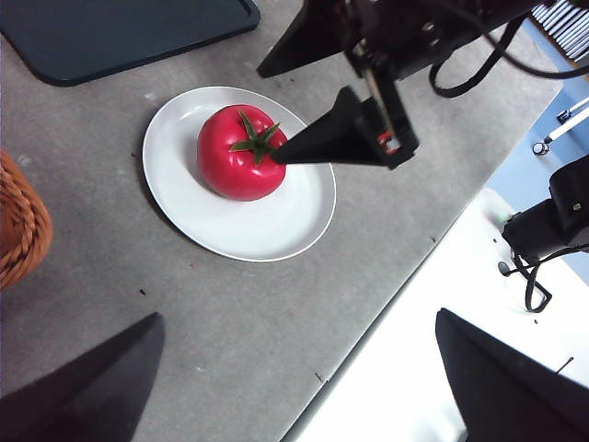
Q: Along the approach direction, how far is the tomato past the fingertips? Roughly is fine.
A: 25 cm.
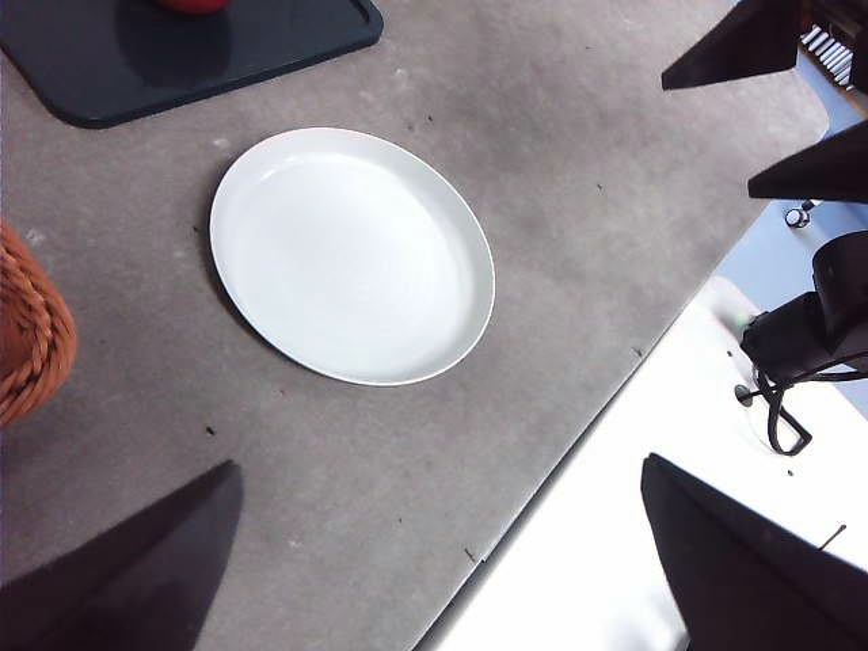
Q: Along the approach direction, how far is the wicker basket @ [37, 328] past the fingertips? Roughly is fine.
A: 13 cm.
